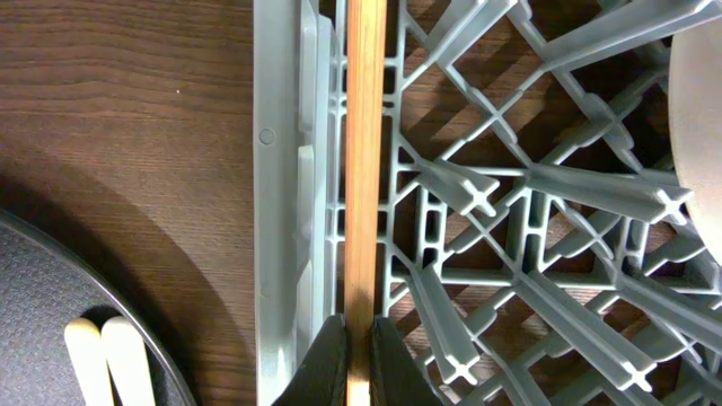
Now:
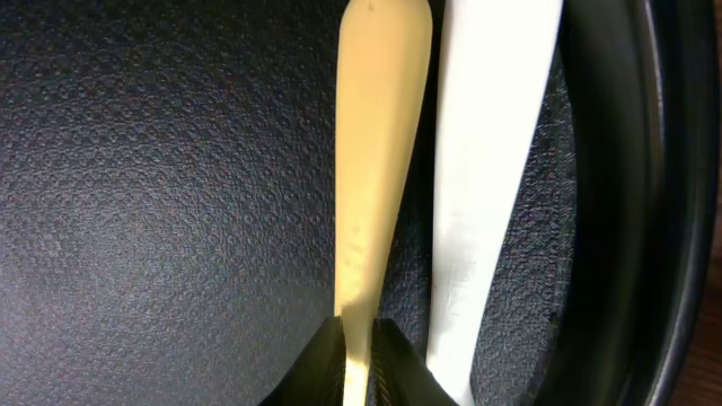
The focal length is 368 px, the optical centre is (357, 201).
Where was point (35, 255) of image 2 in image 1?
out of view
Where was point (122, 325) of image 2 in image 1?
out of view
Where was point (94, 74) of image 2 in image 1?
out of view
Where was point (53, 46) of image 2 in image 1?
out of view
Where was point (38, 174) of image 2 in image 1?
out of view
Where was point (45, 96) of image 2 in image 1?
out of view
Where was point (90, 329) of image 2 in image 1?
out of view
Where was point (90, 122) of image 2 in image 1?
out of view
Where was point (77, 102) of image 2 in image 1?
out of view
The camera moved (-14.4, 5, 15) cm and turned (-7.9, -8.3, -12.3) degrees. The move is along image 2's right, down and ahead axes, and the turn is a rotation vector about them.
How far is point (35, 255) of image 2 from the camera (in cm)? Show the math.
Same point in image 1: out of view, so can't triangulate
Depth ≈ 12.9 cm
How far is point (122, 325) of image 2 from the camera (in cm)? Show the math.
Same point in image 1: out of view, so can't triangulate
Depth ≈ 13.0 cm
